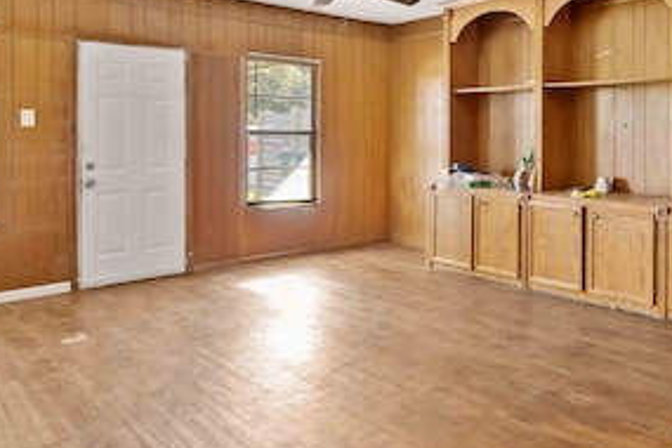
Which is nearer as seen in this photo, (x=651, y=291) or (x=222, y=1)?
(x=651, y=291)

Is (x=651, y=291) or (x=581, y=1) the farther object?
(x=581, y=1)

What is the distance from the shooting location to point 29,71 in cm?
536

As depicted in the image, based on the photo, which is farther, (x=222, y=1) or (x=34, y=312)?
(x=222, y=1)

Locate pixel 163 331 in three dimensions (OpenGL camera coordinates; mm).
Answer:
(-1040, -661, -4468)

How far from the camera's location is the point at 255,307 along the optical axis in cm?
493

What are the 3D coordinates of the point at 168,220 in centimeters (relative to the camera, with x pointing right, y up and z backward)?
(-143, 8, -614)

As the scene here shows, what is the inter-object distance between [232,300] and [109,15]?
2.69 meters

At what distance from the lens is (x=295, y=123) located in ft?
22.6

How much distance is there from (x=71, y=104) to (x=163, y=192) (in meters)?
1.05

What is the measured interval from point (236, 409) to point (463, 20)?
412 cm

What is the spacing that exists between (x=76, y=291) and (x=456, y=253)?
3181mm

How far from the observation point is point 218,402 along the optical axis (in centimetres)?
326

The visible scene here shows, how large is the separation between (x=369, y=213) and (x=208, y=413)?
4.51m

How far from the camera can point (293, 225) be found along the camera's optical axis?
6913 mm

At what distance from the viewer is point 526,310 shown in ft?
14.5

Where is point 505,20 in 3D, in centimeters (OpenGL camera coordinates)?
(171, 206, -575)

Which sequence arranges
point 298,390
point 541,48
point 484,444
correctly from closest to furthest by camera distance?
point 484,444 < point 298,390 < point 541,48

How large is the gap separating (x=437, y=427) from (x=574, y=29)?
150 inches

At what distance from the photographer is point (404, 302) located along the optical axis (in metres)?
4.78

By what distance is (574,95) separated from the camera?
504 centimetres

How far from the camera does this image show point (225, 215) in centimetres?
649

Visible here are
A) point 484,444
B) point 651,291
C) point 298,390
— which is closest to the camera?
point 484,444
